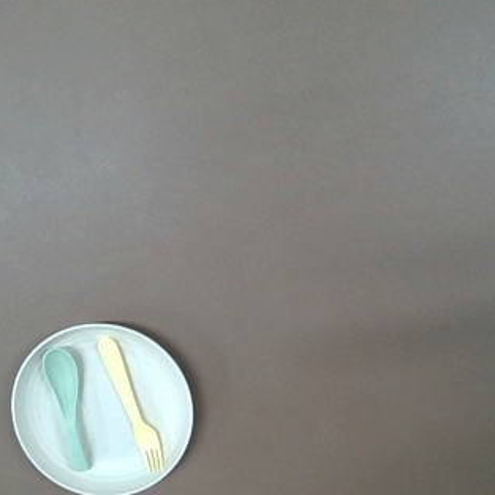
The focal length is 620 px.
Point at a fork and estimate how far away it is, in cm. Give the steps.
Pixel: (128, 402)
Edges: (104, 336), (160, 470)
Size in the image = √((160 − 104)² + (470 − 336)²) = 145 px
Actual size ≈ 16.4 cm
Distance = focal length × actual size ÷ size in the image = 620 × 16.4 ÷ 145 = 70.1 cm
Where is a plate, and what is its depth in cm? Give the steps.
Pixel: (103, 473)
Edges: (11, 410), (192, 410)
Size in the image = 192 − 11 = 181 px
Actual size ≈ 19.9 cm
Distance = focal length × actual size ÷ size in the image = 620 × 19.9 ÷ 181 = 68.2 cm
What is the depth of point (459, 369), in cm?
67.1
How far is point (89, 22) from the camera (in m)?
0.62
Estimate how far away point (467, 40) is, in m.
0.61
